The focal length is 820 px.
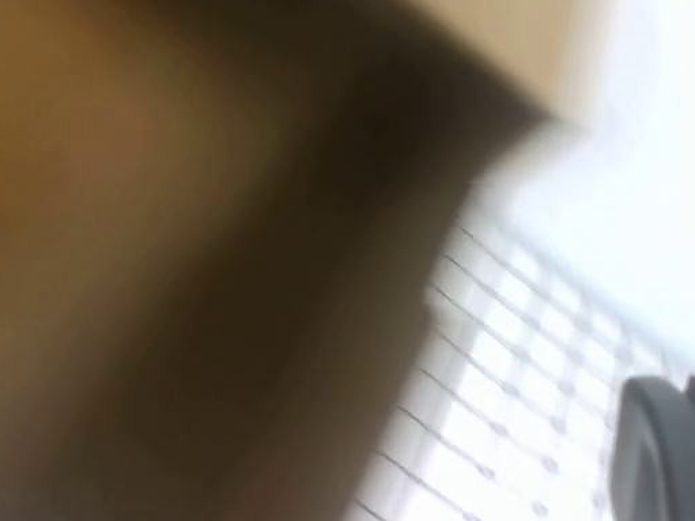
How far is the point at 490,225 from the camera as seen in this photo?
2.275ft

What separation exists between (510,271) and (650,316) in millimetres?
128

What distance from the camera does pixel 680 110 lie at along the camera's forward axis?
0.559 m

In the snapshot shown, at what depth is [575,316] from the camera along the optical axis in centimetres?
69.1

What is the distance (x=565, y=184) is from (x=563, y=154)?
0.092 ft

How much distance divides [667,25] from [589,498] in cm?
32.5

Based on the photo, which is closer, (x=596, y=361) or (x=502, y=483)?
(x=502, y=483)

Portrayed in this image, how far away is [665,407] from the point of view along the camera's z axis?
0.322 feet

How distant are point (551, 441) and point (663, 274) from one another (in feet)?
0.568

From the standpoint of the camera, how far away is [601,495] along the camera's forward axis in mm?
588

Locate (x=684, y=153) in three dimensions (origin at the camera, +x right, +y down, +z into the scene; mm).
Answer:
(237, -75, 578)

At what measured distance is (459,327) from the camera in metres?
0.615

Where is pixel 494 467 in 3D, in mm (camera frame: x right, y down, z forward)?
(100, 141, 555)

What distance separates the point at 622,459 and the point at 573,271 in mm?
597

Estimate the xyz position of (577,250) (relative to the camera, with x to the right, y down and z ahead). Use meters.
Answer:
(0.190, -0.008, 0.677)

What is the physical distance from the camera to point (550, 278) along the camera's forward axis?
2.305 ft

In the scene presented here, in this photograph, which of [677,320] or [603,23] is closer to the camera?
[603,23]

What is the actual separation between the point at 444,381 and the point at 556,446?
0.100 metres

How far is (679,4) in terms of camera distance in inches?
20.17

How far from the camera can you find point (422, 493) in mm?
514

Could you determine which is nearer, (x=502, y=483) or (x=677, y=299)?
(x=502, y=483)
